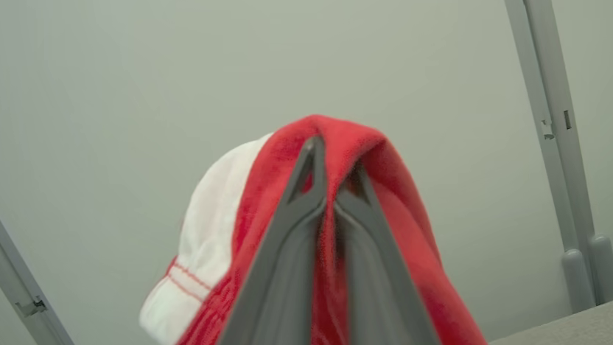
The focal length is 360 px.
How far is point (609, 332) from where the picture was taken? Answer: 33.3 centimetres
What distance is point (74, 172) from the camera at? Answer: 43.0 centimetres
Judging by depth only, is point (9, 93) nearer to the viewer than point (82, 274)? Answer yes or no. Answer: yes
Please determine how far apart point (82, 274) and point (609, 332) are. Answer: 58.8 centimetres
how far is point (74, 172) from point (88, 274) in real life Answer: 13.9 centimetres
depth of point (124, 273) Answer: 47.6 centimetres
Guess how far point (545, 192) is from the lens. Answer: 44.9 centimetres
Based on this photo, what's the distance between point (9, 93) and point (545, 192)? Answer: 66.5 centimetres
